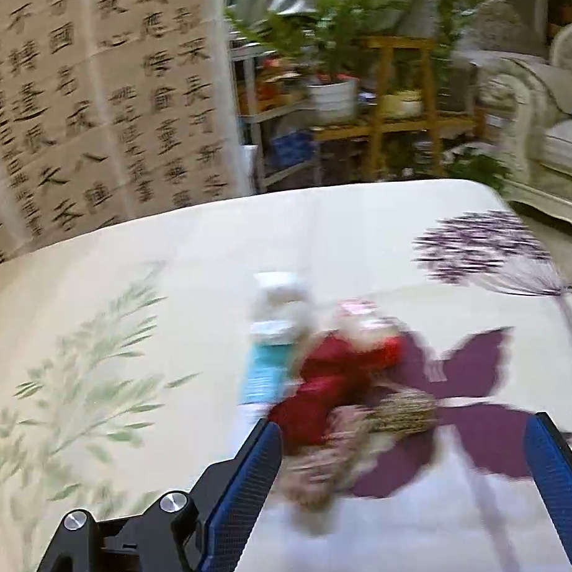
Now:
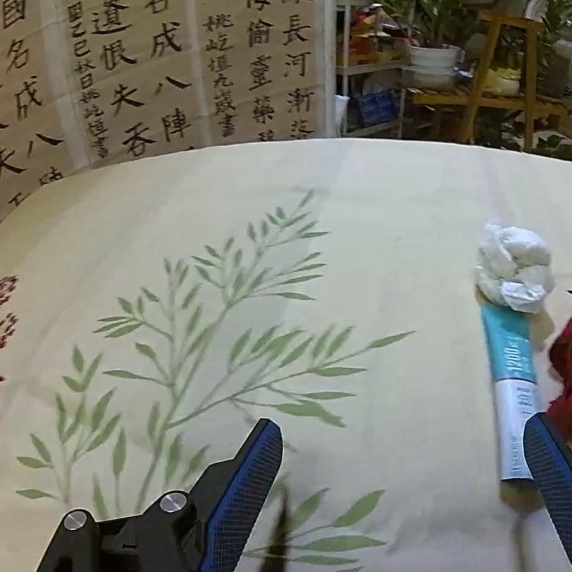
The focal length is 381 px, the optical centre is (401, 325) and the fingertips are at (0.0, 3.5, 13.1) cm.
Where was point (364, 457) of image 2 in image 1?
[151, 467]
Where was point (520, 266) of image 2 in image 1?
[274, 306]
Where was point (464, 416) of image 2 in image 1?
[227, 433]
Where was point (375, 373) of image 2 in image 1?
[169, 406]
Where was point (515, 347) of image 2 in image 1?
[262, 376]
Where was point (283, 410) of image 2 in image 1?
[110, 438]
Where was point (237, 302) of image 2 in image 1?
[96, 364]
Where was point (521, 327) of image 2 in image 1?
[282, 357]
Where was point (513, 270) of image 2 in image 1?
[267, 311]
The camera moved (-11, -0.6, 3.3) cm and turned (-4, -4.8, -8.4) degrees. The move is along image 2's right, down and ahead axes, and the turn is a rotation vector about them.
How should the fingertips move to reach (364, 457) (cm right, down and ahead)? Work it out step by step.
Match in image 1: (151, 467)
Lens distortion: too large to triangulate
Depth by eye ≈ 13.6 cm
Right of the camera ≈ -1.4 cm
Down from the camera ≈ 4.9 cm
From the fingertips = (right, down, depth) - fingertips = (-1.4, 4.9, 13.6) - (0.0, 3.5, 13.1) = (-1.4, 1.4, 0.5) cm
Would closing now pinch that exact spot? maybe
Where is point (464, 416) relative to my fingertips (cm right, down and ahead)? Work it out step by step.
Match in image 1: (227, 433)
Lens distortion: too large to triangulate
Depth by eye ≈ 15.0 cm
Right of the camera = (x - centre x) * depth / focal length = (464 - 401) * 15.0 / 381 = 2.5 cm
Down from the camera = (y - centre y) * depth / focal length = (416 - 325) * 15.0 / 381 = 3.6 cm
From the fingertips = (right, down, depth) - fingertips = (2.5, 3.6, 15.0) - (0.0, 3.5, 13.1) = (2.5, 0.1, 1.9) cm
Would closing now pinch that exact spot? no
